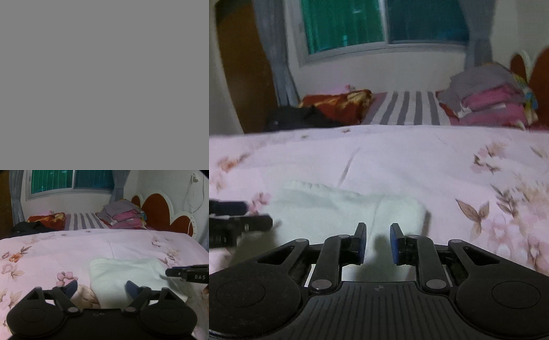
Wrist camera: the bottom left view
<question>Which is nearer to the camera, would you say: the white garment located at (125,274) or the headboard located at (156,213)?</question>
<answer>The white garment</answer>
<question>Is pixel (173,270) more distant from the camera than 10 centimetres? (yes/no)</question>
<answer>Yes</answer>
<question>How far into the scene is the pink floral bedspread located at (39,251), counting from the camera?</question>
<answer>About 25.7 centimetres</answer>
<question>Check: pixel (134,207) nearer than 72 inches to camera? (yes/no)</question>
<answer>Yes</answer>
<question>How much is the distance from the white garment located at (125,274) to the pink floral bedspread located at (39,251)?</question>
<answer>About 25.8 centimetres</answer>
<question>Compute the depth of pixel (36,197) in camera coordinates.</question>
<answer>About 111.7 centimetres</answer>
